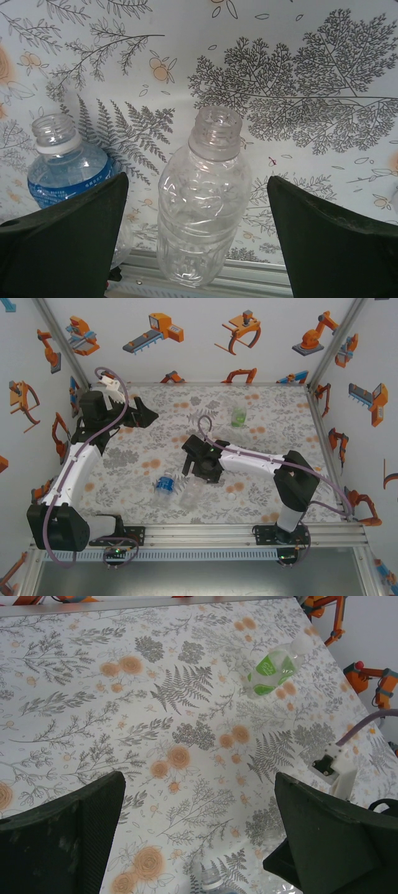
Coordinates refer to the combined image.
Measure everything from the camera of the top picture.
[request] If I drew a straight line from the surface at (x=79, y=15) to the aluminium rail at (x=249, y=273), how long would it be?
[reply] approx. 30.0 centimetres
[request] distance from camera to the blue-label bottle at (x=69, y=168)?
[reply] approx. 18.7 centimetres
[request] So how far away from us is the surface at (x=15, y=270) in this picture?
[reply] approx. 6.1 centimetres
[request] Farther one, the surface at (x=314, y=158) or the aluminium rail at (x=249, y=273)?
[reply] the aluminium rail at (x=249, y=273)
[request] What depth does the camera see the surface at (x=324, y=43) at?
[reply] approx. 13.4 centimetres
[request] For this image, is the surface at (x=347, y=215) less than 17 centimetres away from the camera?
[reply] yes
[request] What distance is the surface at (x=327, y=31) from the camera at?
[reply] approx. 13.1 centimetres
